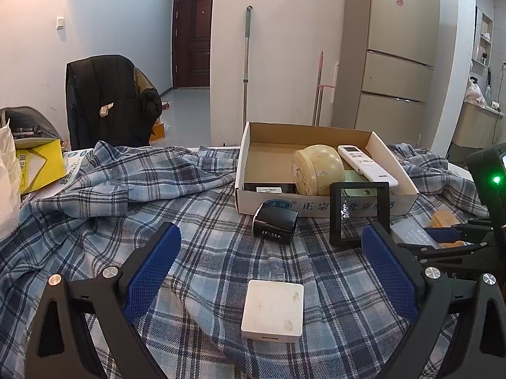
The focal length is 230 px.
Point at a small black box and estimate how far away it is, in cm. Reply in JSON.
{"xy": [274, 223], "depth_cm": 21.9}
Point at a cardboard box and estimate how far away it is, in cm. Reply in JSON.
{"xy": [268, 146], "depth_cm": 40.6}
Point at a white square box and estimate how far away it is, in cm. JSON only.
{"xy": [272, 314], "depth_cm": 14.1}
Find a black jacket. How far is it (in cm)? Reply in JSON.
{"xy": [113, 104], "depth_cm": 107.1}
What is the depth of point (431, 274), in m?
0.06
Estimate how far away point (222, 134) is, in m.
1.78
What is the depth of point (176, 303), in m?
0.15
